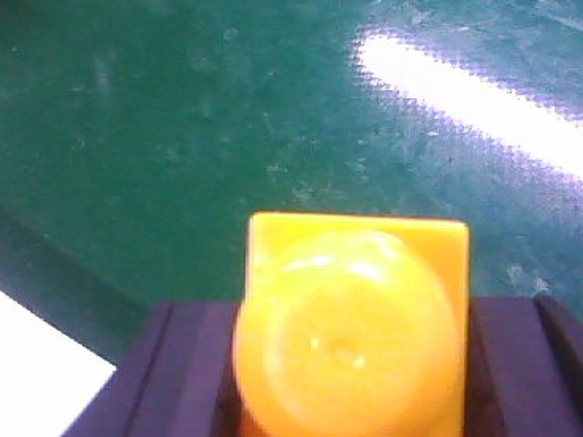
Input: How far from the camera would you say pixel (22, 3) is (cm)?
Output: 45
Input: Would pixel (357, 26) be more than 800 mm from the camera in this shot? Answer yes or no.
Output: no
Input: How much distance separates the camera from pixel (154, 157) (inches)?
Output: 15
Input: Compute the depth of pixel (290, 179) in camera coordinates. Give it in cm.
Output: 38
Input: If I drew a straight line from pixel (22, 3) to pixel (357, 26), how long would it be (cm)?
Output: 19
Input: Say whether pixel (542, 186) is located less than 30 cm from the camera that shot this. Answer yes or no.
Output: no
